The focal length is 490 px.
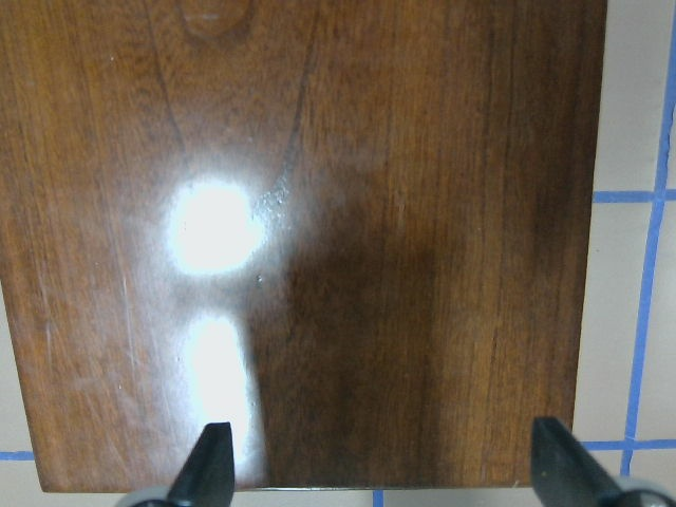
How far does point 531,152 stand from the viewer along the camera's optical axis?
0.665 feet

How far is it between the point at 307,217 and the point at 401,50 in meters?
0.077

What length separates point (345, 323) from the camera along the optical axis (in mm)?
220

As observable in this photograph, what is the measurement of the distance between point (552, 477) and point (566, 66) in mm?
154

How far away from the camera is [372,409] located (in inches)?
9.06

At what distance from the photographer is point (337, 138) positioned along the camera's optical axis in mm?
202

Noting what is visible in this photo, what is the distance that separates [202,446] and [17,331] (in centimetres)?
14.4

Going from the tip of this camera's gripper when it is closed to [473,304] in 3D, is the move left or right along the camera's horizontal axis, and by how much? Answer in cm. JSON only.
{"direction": "right", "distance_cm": 4.7}

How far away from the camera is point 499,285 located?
0.708 ft

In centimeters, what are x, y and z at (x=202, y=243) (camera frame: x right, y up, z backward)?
(-6.0, 0.5, -21.2)

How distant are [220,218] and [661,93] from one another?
0.384 meters

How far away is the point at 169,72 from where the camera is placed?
0.197 meters

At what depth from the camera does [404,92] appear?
198mm

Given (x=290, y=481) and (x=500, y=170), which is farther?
(x=290, y=481)

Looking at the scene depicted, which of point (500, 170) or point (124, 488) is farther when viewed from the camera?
point (124, 488)

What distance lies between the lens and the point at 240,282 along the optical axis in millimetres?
216

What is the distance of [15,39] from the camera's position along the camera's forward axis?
19.4cm

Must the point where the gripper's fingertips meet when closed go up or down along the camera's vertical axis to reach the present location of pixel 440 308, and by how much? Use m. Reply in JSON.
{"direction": "up", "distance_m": 0.034}

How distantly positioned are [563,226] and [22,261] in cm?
23.5

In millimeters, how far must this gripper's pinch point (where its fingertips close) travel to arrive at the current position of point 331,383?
69

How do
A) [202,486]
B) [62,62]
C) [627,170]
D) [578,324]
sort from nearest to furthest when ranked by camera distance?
1. [202,486]
2. [62,62]
3. [578,324]
4. [627,170]

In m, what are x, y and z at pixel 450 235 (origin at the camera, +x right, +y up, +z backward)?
(0.047, 0.009, -0.211)

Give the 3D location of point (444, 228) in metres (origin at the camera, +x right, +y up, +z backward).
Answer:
(0.044, 0.012, -0.210)

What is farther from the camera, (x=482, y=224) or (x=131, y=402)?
(x=131, y=402)

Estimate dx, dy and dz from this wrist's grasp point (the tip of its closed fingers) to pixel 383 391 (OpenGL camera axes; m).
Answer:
(0.008, -0.006, -0.068)

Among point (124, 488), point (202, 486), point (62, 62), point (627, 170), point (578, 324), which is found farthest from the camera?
point (627, 170)

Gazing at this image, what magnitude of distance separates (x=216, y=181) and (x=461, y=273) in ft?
0.369
